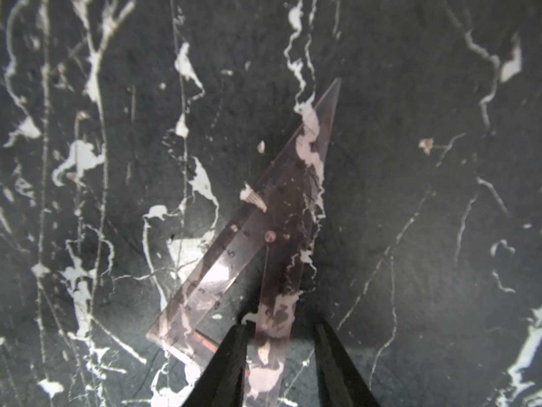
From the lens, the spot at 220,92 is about 2.9 in away.
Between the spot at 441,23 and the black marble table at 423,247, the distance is 2.7 in.
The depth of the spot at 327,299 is 3.6 in.
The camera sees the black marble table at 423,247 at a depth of 3.3 in.
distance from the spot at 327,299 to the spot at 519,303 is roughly 3.1 in
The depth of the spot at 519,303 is 3.4 in.
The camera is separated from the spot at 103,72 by 3.0 in.
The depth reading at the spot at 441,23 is 2.6 in.
